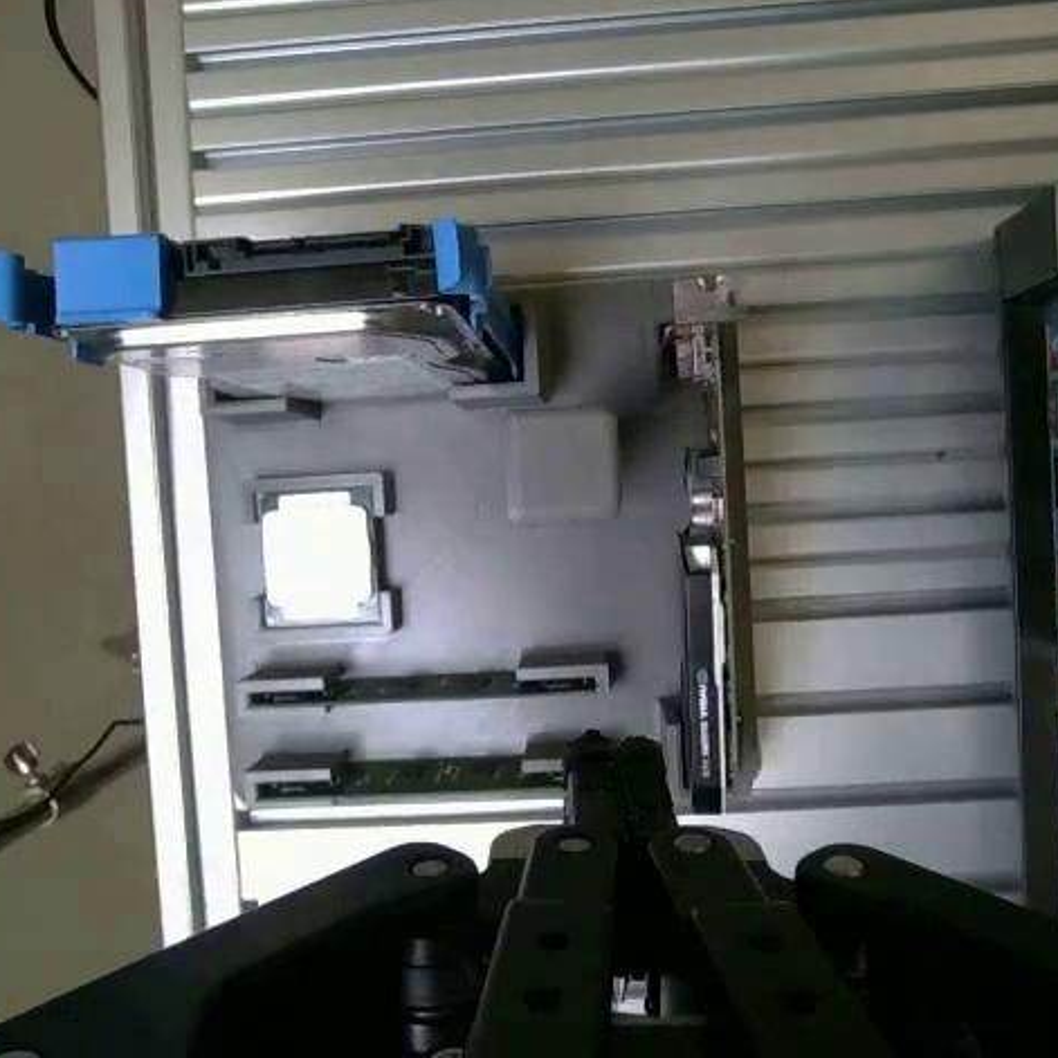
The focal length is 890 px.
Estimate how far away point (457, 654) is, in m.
0.359
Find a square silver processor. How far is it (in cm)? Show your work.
Position in the image: (324, 585)
Opposite edges: (320, 476), (330, 639)
Size in pixels = √((330 − 320)² + (639 − 476)²) = 163 px
Real size ≈ 6.5 cm
Depth = focal length × real size ÷ size in pixels = 890 × 6.5 ÷ 163 = 35.5 cm
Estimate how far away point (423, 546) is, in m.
0.358
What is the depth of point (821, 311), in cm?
35.4
